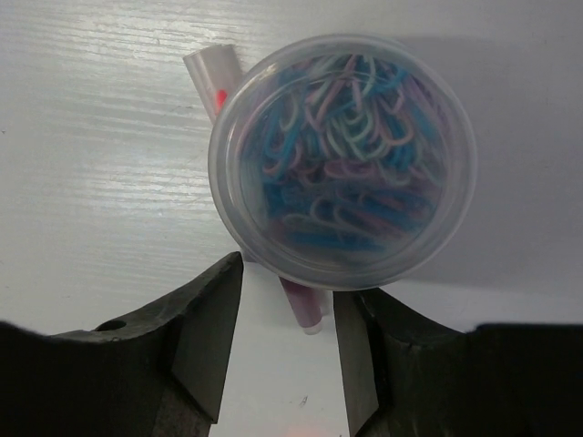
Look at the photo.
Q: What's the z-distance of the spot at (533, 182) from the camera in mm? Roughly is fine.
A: 125 millimetres
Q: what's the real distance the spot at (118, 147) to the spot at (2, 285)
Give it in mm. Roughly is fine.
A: 111 millimetres
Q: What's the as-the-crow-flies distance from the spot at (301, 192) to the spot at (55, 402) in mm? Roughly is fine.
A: 65 millimetres
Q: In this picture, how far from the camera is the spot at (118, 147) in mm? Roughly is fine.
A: 138 millimetres
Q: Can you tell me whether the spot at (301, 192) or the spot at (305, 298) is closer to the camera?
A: the spot at (301, 192)
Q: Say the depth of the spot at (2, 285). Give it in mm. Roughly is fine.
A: 181 millimetres
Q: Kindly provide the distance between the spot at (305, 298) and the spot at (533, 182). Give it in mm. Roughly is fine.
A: 96 millimetres
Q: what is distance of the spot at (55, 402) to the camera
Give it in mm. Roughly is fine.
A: 42 millimetres
